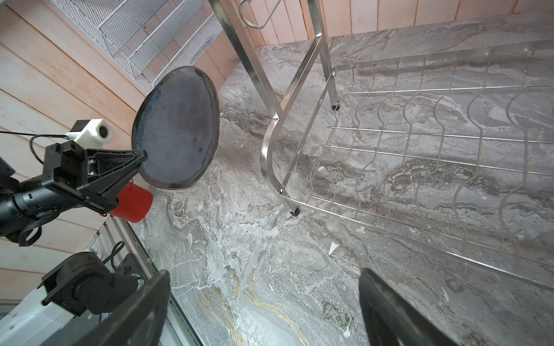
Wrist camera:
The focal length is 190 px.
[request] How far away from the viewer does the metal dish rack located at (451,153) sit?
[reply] 27.7 centimetres
